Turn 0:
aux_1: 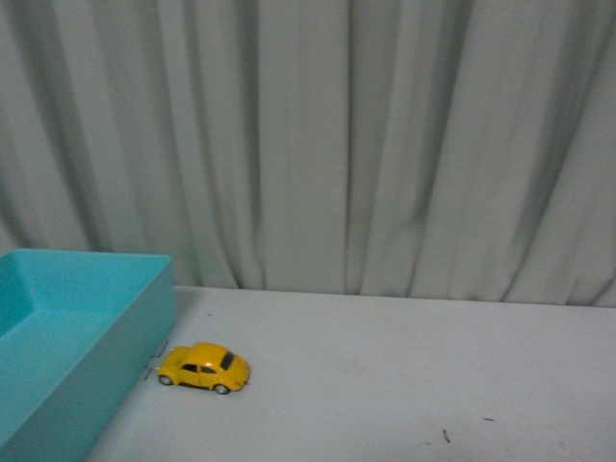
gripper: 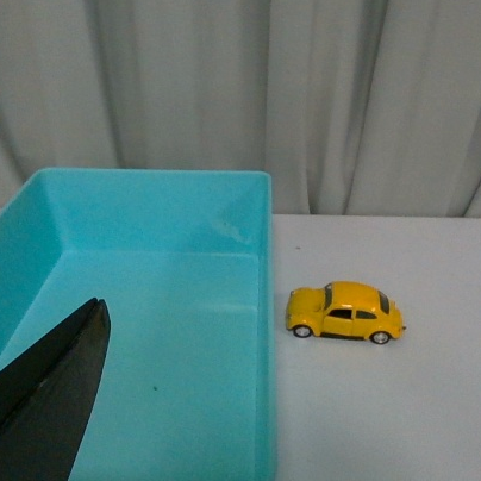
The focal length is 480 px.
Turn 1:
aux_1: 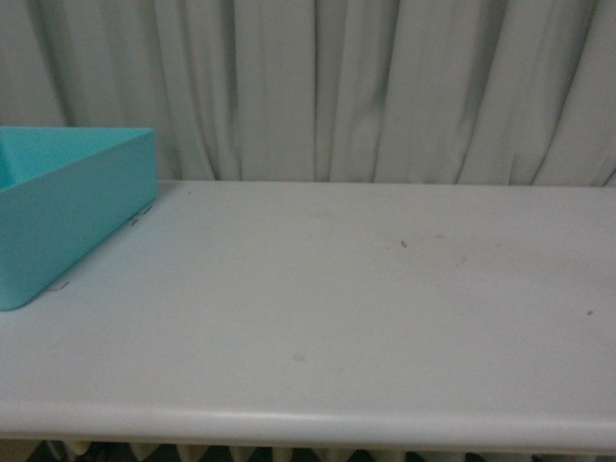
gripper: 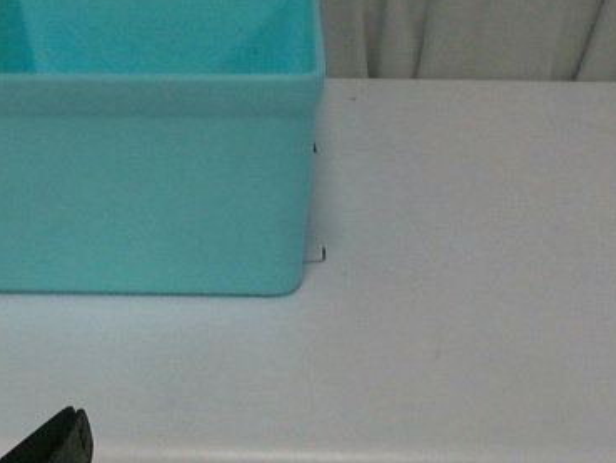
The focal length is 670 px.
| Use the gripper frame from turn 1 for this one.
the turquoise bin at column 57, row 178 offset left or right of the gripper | 11.1 centimetres to the left |
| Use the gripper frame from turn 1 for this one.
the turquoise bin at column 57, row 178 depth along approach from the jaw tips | 19.9 centimetres |
